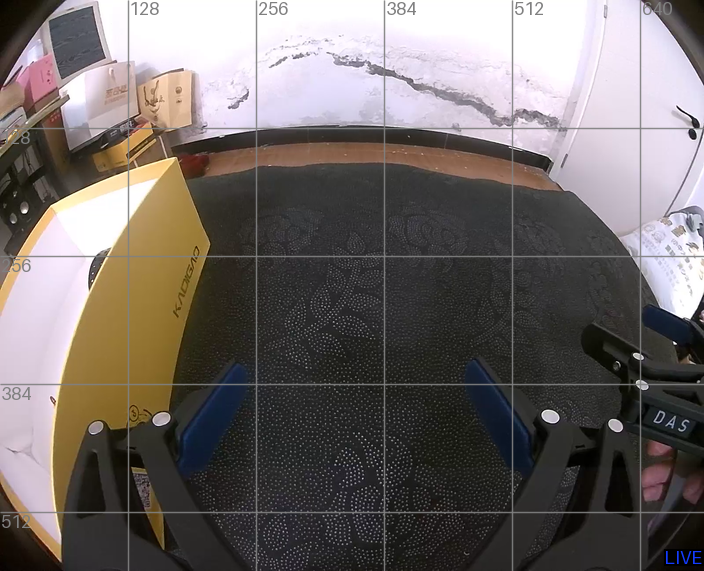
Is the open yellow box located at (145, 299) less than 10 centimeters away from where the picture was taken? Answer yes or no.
no
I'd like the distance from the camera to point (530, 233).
about 29.5 centimeters
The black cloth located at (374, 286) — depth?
about 23.5 centimeters
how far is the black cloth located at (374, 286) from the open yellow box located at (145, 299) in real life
about 18.4 centimeters
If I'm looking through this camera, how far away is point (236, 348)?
about 19.5 centimeters
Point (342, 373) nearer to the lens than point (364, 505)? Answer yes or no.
no
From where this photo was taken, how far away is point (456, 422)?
about 16.5 centimeters
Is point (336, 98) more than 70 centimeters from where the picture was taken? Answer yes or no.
yes
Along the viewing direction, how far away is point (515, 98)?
about 107.8 centimeters
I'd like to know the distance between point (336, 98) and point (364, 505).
about 152.7 centimeters
